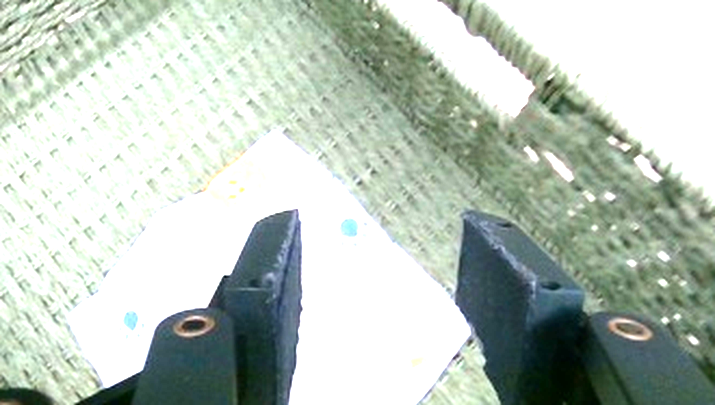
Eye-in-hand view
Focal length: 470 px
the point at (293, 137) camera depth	25.8 centimetres
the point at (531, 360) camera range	7.4 centimetres
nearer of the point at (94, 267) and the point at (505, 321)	the point at (505, 321)
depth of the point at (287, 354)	7.9 centimetres
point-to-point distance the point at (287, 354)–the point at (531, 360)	4.0 centimetres
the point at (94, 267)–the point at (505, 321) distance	23.3 centimetres
